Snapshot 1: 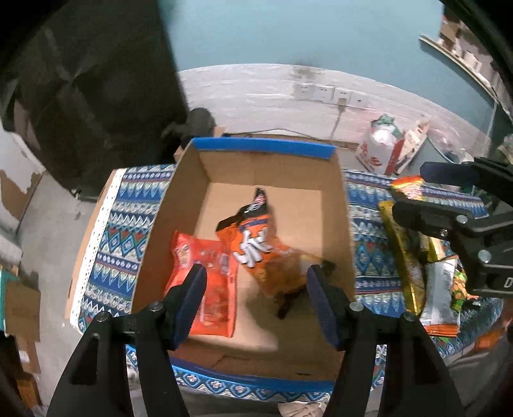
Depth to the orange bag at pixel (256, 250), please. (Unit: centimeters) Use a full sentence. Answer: Along the camera's viewing axis, the orange bag at pixel (256, 250) is 23.0 cm out.
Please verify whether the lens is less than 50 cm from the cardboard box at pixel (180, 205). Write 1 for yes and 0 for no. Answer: 1
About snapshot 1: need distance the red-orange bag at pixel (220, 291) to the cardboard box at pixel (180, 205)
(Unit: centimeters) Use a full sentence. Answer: The straight-line distance between the red-orange bag at pixel (220, 291) and the cardboard box at pixel (180, 205) is 13.8 cm.
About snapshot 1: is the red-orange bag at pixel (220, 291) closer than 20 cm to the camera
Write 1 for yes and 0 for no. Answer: 0
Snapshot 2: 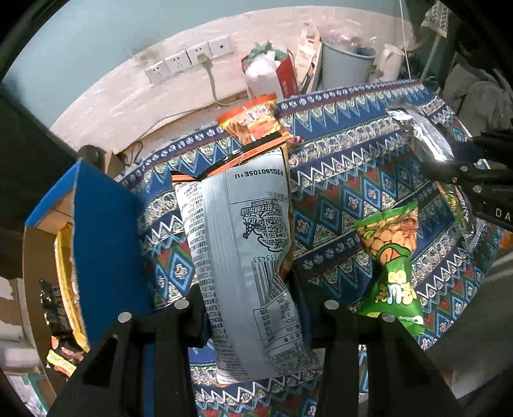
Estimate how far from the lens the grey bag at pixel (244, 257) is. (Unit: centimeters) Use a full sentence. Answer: Looking through the camera, the grey bag at pixel (244, 257) is about 8.4 cm away.
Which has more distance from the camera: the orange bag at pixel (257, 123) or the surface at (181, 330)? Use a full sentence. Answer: As for the surface at (181, 330) and the orange bag at pixel (257, 123), the farther away is the orange bag at pixel (257, 123).
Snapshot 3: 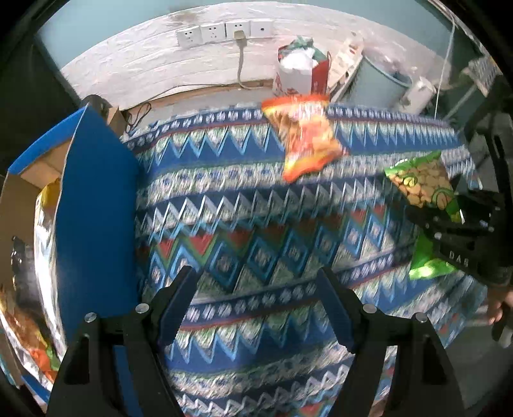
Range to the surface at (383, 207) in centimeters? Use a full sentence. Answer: Relative to the camera, the surface at (383, 207) sits at a depth of 21.8 cm.
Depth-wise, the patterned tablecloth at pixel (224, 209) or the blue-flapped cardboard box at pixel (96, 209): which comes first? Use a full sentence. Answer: Comparing how far the patterned tablecloth at pixel (224, 209) and the blue-flapped cardboard box at pixel (96, 209) are from the camera, the nearer is the blue-flapped cardboard box.
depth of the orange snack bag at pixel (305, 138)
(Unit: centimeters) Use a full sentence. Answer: Measured from the camera, the orange snack bag at pixel (305, 138) is 17.3 cm away.
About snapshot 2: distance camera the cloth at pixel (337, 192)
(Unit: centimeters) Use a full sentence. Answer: The estimated depth of the cloth at pixel (337, 192) from the camera is 22.9 cm.
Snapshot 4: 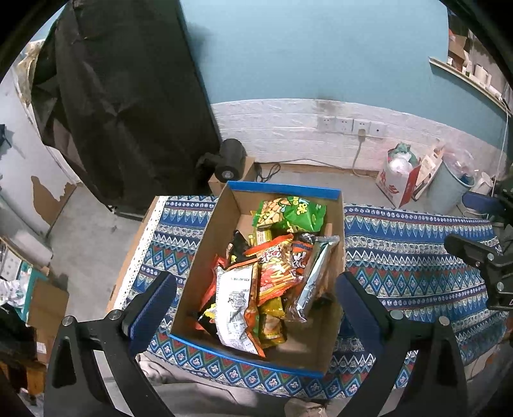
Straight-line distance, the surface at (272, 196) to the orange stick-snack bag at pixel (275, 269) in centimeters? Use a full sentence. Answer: The Euclidean distance from the surface at (272, 196) to the orange stick-snack bag at pixel (275, 269) measures 16.9 cm.
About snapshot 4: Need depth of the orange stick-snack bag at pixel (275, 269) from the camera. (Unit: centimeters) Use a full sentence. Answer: Along the camera's viewing axis, the orange stick-snack bag at pixel (275, 269) is 26.8 cm out.
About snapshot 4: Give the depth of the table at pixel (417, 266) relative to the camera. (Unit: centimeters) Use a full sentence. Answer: The table at pixel (417, 266) appears at a camera distance of 32.4 cm.
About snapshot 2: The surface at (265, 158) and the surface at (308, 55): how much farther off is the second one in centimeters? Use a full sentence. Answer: The extra depth of the surface at (308, 55) over the surface at (265, 158) is 46.2 cm.
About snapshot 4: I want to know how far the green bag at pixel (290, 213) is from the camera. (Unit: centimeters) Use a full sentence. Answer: The green bag at pixel (290, 213) appears at a camera distance of 35.5 cm.
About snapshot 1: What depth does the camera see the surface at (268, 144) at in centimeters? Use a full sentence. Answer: The surface at (268, 144) appears at a camera distance of 27.6 cm.
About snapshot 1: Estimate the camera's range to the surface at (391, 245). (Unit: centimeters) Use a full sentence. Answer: The range from the camera to the surface at (391, 245) is 29.2 cm.
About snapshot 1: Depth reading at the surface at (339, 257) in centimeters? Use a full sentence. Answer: The distance between the camera and the surface at (339, 257) comes out to 21.9 cm.
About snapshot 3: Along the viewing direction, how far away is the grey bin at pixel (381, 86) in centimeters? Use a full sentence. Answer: The depth at the grey bin at pixel (381, 86) is 51.0 cm.
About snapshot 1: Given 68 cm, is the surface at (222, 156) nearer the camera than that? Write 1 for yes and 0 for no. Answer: 1
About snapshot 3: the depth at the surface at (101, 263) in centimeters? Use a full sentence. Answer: The range from the camera to the surface at (101, 263) is 11.9 cm.
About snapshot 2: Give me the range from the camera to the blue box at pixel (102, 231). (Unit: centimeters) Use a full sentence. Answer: The image puts the blue box at pixel (102, 231) at a depth of 16.3 cm.
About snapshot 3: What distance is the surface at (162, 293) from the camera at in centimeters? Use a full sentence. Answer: The surface at (162, 293) is at a depth of 8.2 cm.
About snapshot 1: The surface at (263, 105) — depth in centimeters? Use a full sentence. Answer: The surface at (263, 105) is at a depth of 80.0 cm.
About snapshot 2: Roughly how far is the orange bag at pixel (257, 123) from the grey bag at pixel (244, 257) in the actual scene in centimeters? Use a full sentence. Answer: Taking depth into account, the orange bag at pixel (257, 123) and the grey bag at pixel (244, 257) are 16.7 cm apart.
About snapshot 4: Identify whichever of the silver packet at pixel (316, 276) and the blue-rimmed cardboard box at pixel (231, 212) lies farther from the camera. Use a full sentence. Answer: Looking at the silver packet at pixel (316, 276) and the blue-rimmed cardboard box at pixel (231, 212), the one further back is the blue-rimmed cardboard box.
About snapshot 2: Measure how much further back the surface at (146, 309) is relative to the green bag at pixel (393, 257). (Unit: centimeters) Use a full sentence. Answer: The depth gap between the green bag at pixel (393, 257) and the farther surface at (146, 309) is 4.6 cm.
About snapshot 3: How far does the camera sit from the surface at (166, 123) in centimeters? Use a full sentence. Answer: The distance between the camera and the surface at (166, 123) comes out to 20.6 cm.
